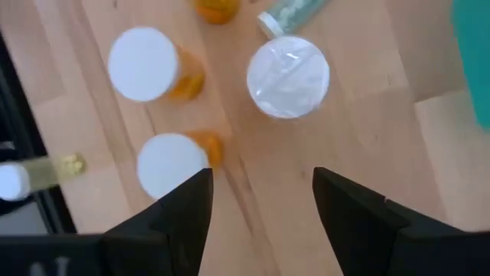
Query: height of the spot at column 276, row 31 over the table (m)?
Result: ~0.024 meters
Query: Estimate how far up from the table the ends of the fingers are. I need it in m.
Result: ~0.102 meters
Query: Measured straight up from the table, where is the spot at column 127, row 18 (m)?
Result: ~0.000 meters
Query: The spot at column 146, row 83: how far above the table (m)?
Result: ~0.068 meters
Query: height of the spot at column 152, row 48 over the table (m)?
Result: ~0.066 meters
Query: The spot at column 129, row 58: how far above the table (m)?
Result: ~0.067 meters
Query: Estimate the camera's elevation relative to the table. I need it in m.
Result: ~0.209 meters
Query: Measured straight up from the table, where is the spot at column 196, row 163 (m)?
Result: ~0.066 meters
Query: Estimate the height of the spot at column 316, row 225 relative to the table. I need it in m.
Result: ~0.000 meters
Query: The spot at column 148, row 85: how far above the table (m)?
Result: ~0.068 meters
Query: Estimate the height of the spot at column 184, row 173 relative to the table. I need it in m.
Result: ~0.067 meters
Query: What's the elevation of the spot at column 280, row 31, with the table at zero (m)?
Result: ~0.022 meters
